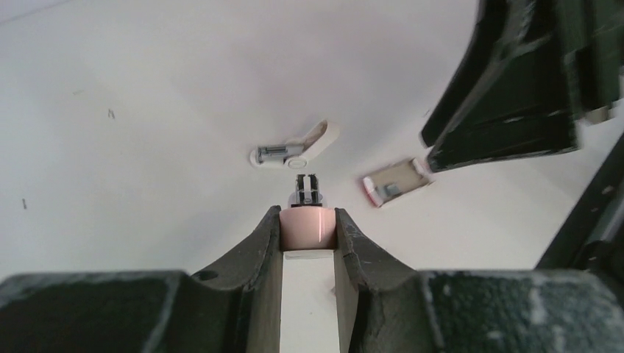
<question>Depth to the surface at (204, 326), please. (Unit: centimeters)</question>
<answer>4.6 cm</answer>
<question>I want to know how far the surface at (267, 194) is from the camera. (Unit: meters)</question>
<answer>0.351 m</answer>
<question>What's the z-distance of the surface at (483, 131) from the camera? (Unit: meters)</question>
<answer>0.190 m</answer>
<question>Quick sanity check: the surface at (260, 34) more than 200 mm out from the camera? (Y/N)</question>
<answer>Y</answer>
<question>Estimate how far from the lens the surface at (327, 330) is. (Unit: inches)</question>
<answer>11.5 in</answer>
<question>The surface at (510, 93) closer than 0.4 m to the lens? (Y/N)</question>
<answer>Y</answer>
